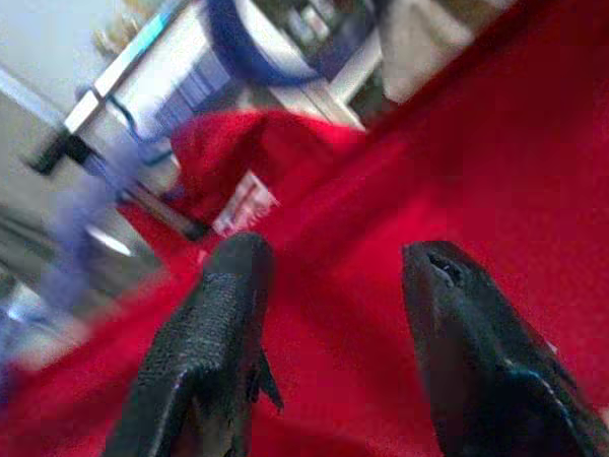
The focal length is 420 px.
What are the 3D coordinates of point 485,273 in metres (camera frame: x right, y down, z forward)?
(0.034, 0.008, 0.077)

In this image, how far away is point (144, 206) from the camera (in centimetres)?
52.2

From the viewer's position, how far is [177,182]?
0.504 metres

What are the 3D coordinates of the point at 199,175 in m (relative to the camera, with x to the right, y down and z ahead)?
(-0.125, -0.063, 0.487)

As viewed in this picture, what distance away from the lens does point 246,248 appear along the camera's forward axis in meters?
0.084

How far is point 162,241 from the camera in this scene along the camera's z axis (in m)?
0.577

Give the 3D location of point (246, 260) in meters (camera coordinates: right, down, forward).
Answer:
(-0.011, 0.006, 0.079)

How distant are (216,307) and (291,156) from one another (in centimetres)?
40.0

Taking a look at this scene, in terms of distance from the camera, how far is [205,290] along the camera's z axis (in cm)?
7.0

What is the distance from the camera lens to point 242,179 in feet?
1.636

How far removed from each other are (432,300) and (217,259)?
0.137 feet

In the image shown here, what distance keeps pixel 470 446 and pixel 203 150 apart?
43.3 cm

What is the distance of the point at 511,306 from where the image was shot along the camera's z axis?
2.75 inches

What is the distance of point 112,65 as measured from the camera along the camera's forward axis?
42.8cm

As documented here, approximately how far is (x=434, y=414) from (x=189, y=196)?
0.477 metres

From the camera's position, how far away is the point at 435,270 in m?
0.077
